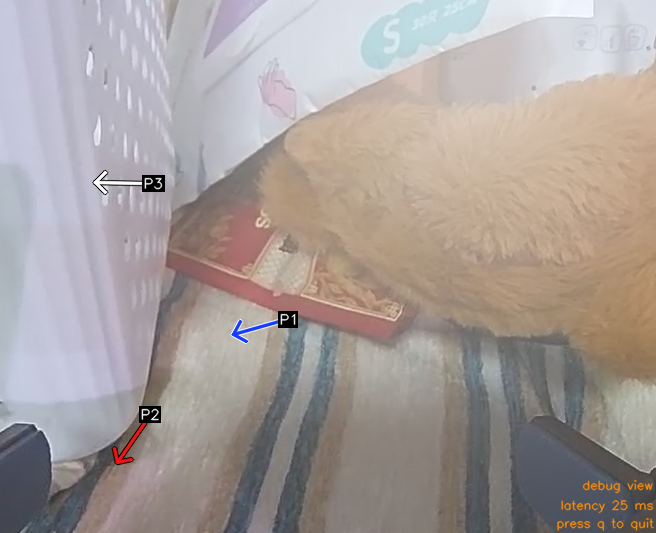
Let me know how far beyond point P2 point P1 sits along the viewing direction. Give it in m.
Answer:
0.037
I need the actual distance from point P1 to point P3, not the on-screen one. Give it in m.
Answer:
0.086
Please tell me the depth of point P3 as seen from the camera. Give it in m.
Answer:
0.148
